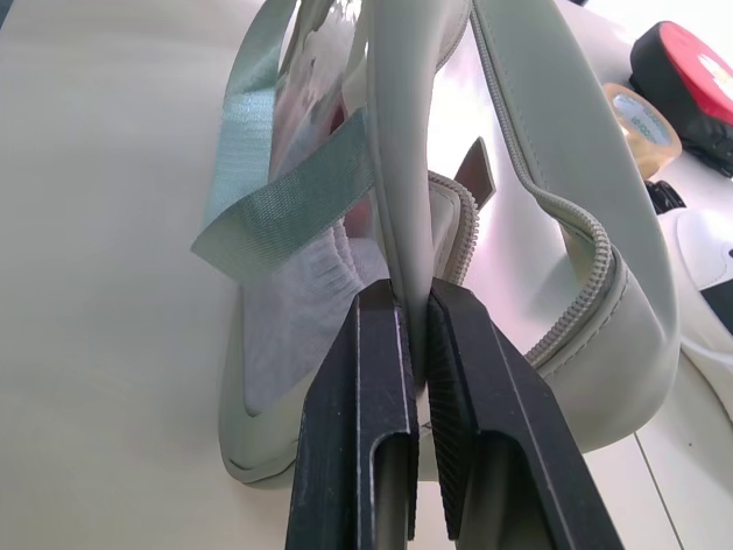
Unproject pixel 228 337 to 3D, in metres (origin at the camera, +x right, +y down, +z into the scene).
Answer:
(-0.061, 0.028, 0.203)

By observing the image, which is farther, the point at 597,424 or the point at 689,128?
the point at 689,128

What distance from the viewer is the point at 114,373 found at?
0.581ft

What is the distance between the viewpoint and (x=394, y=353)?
0.067 metres

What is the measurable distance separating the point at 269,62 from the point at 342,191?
0.104m

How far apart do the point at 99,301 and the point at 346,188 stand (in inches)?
5.50

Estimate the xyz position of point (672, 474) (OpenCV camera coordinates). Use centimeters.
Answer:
(18.7, 12.2, 28.1)

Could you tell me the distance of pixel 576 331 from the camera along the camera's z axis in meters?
0.085

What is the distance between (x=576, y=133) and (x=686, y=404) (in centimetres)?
28.9

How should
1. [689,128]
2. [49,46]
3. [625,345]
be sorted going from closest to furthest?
[625,345], [49,46], [689,128]

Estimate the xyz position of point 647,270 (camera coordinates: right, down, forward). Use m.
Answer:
(0.065, -0.001, 0.106)

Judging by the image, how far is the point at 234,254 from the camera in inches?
5.13

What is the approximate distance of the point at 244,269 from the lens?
13.5 cm

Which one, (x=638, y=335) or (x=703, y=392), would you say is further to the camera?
(x=703, y=392)

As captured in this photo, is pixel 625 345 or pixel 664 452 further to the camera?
pixel 664 452

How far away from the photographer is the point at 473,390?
0.062 m

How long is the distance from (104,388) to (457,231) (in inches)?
5.79

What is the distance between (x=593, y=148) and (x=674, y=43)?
55.8 centimetres

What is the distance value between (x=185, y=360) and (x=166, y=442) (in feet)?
0.111

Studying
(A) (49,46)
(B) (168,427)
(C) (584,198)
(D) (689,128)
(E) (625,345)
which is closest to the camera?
(E) (625,345)

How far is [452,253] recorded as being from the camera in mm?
109

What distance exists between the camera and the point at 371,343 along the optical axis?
0.226 feet

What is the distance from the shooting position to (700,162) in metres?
0.570
